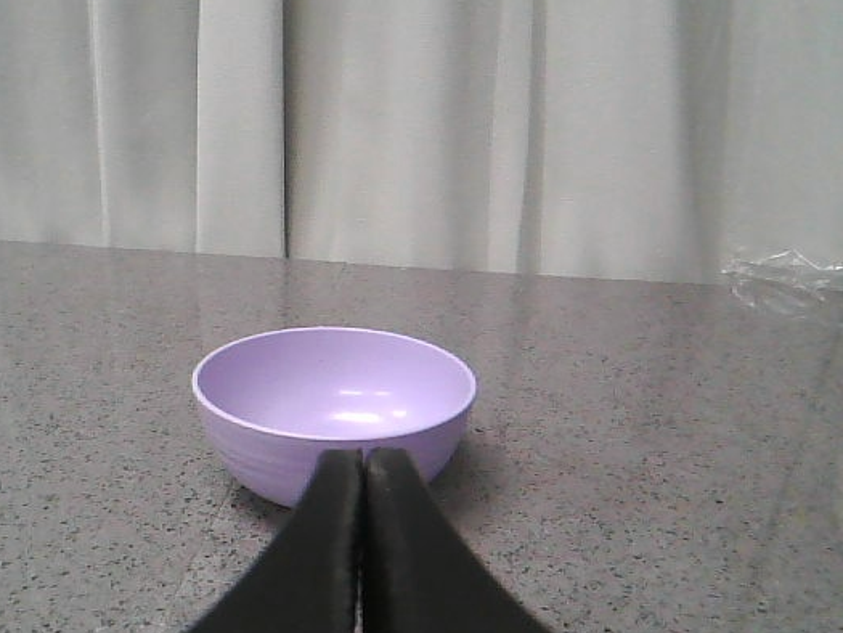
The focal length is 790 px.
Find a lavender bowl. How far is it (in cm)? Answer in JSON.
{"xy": [288, 394], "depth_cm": 42.2}
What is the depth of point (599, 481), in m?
0.403
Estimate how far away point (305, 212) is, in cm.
81.0
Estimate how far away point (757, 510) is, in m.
0.383
